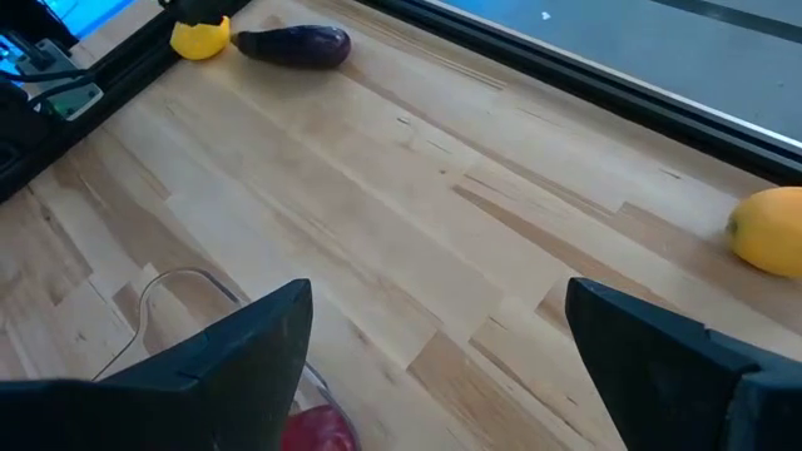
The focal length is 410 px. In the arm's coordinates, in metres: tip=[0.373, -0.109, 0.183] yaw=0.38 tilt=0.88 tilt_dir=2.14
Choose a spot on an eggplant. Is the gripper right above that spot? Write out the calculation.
Eggplant: pixel (305, 45)
Spot straight below the gripper: (488, 387)
Gap right in the picture ≈ -0.158 m
Gap up in the picture ≈ 0.339 m
Picture right, in the arm's axes = (cos(yaw), sin(yaw)) = (cos(0.38), sin(0.38)) = (0.929, 0.371)
Picture up, in the arm's axes = (-sin(yaw), cos(yaw)) = (-0.371, 0.929)
Move = gap right × picture right + gap up × picture up = -0.158 × (0.929, 0.371) + 0.339 × (-0.371, 0.929) = (-0.273, 0.256) m
New position = tip + move = (0.373, -0.109) + (-0.273, 0.256) = (0.100, 0.147) m
Length of the move = √((-0.273)² + 0.256²) = 0.374 m
Lined up (within 0.02 m)? 0.374 ≥ 0.02, so no
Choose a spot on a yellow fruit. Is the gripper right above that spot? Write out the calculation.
Yellow fruit: pixel (765, 226)
Spot straight below the gripper: (488, 387)
Gap right in the picture ≈ 0.177 m
Gap up in the picture ≈ 0.083 m
Picture right, in the arm's axes = (cos(yaw), sin(yaw)) = (cos(0.38), sin(0.38)) = (0.929, 0.371)
Picture up, in the arm's axes = (-sin(yaw), cos(yaw)) = (-0.371, 0.929)
Move = gap right × picture right + gap up × picture up = 0.177 × (0.929, 0.371) + 0.083 × (-0.371, 0.929) = (0.134, 0.143) m
New position = tip + move = (0.373, -0.109) + (0.134, 0.143) = (0.507, 0.034) m
Length of the move = √(0.134² + 0.143²) = 0.196 m
Lined up (within 0.02 m)? 0.196 ≥ 0.02, so no
